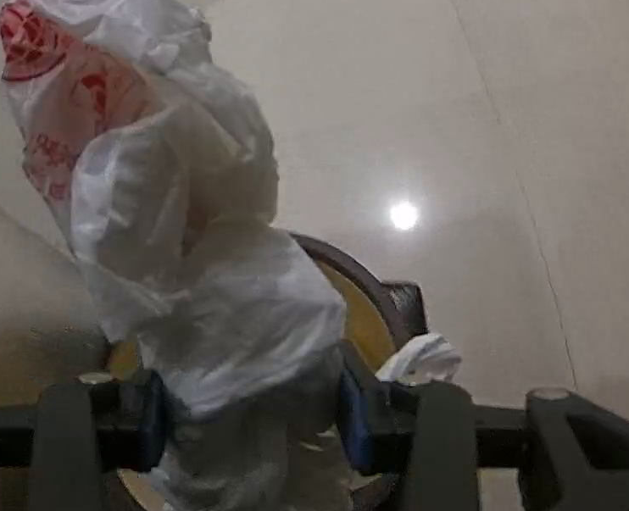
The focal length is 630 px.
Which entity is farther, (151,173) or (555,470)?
(151,173)

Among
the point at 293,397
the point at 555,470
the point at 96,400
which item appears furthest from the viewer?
the point at 293,397

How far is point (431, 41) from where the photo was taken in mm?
1174

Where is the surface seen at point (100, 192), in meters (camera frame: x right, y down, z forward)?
(-0.035, -0.010, 0.099)

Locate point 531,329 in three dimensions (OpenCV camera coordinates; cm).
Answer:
(33.0, 11.5, 91.8)

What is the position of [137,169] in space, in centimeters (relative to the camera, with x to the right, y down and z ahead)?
(-2.9, -1.4, 10.0)

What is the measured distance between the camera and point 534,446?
3.35 inches

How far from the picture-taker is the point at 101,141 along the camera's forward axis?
3.96 inches

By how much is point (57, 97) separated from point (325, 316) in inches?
2.44

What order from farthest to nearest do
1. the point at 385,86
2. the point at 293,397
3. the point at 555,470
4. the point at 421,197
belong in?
the point at 385,86
the point at 421,197
the point at 293,397
the point at 555,470

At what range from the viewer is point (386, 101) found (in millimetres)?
1134

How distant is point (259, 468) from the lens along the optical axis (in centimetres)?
11.8

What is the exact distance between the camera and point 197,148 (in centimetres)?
10.6

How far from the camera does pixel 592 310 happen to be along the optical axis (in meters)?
0.909

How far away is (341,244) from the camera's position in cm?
103.6

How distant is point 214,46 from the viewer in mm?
1279

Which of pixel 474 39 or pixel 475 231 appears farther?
pixel 474 39

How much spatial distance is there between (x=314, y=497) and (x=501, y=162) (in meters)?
0.989

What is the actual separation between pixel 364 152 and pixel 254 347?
1.013 metres

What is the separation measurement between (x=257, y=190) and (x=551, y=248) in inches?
36.64

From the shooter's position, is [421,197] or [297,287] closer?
[297,287]

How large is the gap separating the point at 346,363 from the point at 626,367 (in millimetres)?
890

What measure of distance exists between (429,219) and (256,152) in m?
0.932
